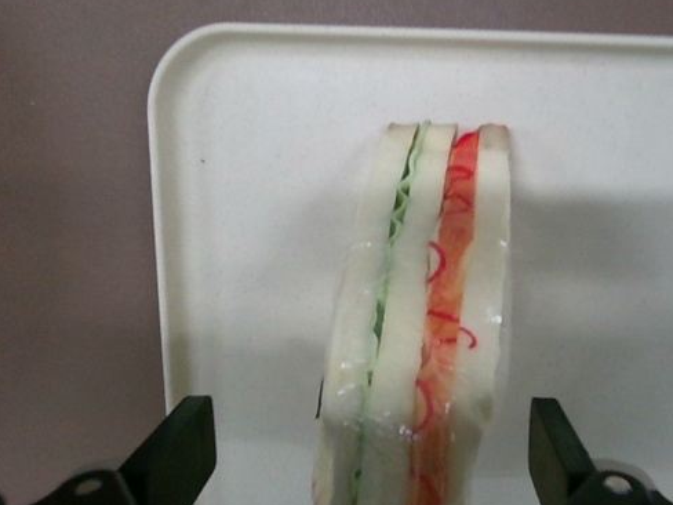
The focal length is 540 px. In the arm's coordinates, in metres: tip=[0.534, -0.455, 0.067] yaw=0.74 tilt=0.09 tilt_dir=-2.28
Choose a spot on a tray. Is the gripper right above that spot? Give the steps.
Tray: pixel (661, 171)
Spot straight below the gripper: (376, 404)
Error right in the picture ≈ 0.102 m
Error up in the picture ≈ 0.066 m
Picture right, in the arm's axes = (cos(yaw), sin(yaw)) = (cos(0.74), sin(0.74)) = (0.738, 0.674)
Picture up, in the arm's axes = (-sin(yaw), cos(yaw)) = (-0.674, 0.738)
Move = error right × picture right + error up × picture up = 0.102 × (0.738, 0.674) + 0.066 × (-0.674, 0.738) = (0.031, 0.117) m
Goal = tip + move = (0.534, -0.455) + (0.031, 0.117) = (0.565, -0.338) m
Distance to move = √(0.031² + 0.117²) = 0.121 m
Lined up (within 0.02 m)? 0.121 ≥ 0.02, so no
